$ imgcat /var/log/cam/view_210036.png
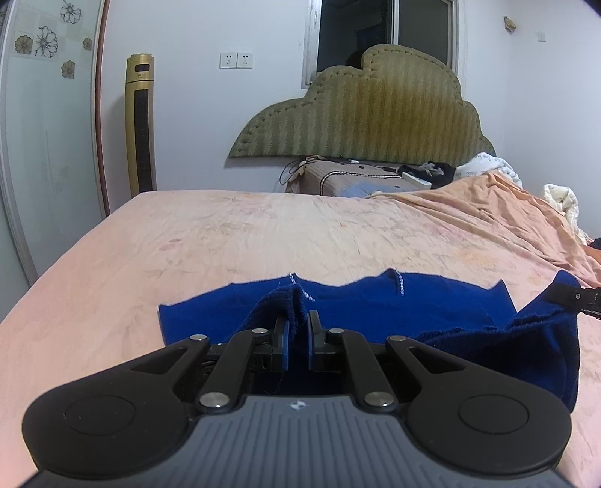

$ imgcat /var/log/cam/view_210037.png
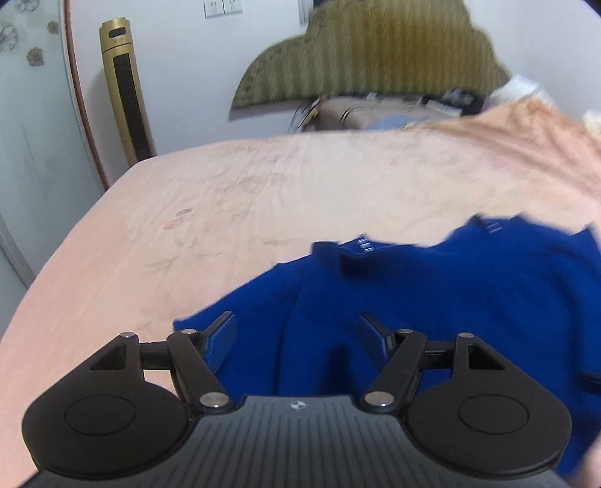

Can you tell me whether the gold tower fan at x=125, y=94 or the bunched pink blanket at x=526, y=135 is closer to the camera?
the bunched pink blanket
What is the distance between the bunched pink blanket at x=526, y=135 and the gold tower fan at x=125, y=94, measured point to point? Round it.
139cm
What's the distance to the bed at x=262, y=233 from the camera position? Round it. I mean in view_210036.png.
57cm
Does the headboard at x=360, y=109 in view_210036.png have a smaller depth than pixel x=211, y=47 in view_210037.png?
nope
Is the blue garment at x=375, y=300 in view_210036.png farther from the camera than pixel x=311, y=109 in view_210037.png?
nope
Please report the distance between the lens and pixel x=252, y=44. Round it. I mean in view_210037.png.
107cm
